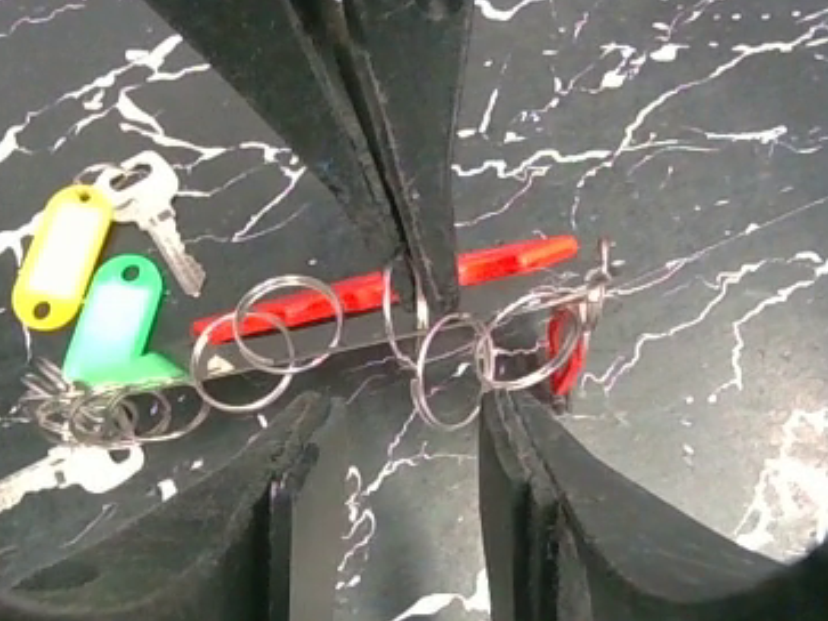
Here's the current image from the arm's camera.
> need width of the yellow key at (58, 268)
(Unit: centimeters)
2.1 cm.
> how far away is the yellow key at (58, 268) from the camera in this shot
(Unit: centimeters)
27.8 cm.
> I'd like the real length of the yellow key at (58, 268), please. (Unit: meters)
0.048 m.
